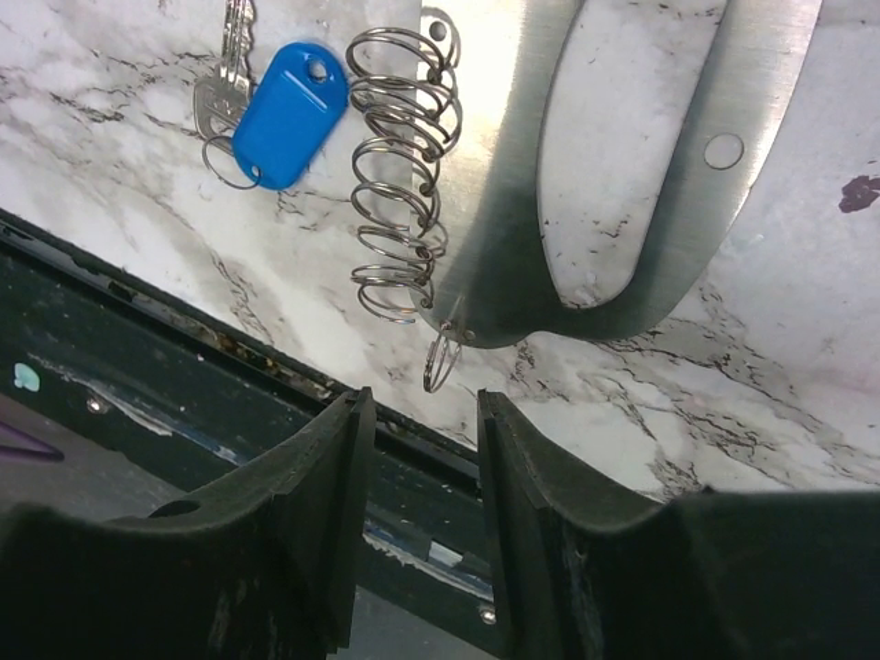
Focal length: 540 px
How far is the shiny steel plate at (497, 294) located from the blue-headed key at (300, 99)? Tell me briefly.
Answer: Straight line: 7.9 cm.
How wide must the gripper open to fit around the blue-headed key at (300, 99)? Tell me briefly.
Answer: 2.3 cm or so.
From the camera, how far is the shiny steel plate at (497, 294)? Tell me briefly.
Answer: Around 16.6 cm.
